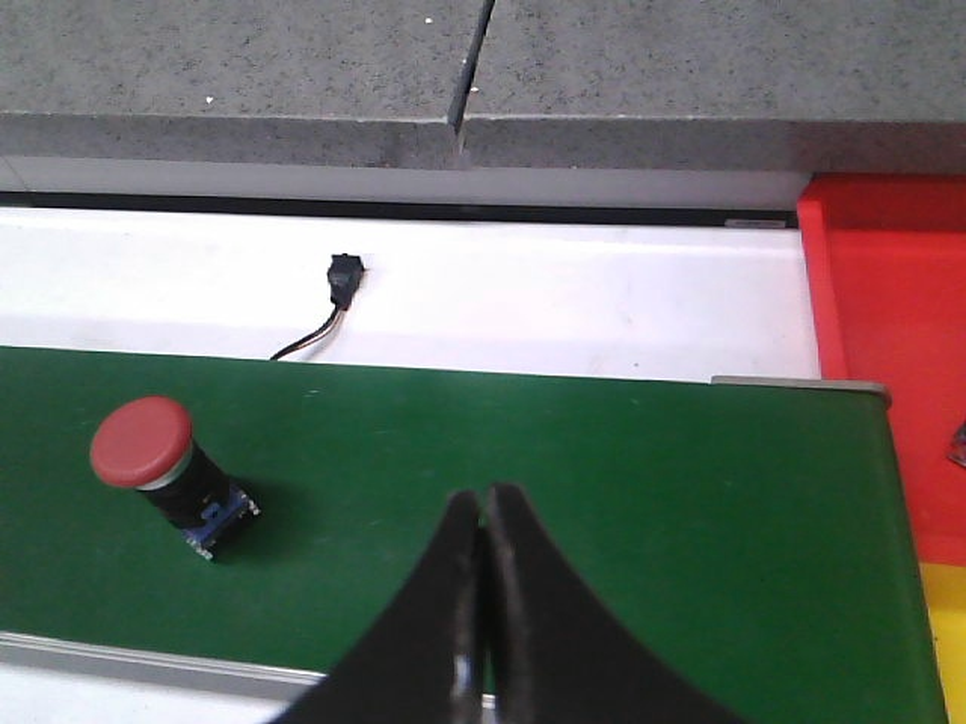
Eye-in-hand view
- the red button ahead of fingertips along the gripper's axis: 141 millimetres
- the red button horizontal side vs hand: left
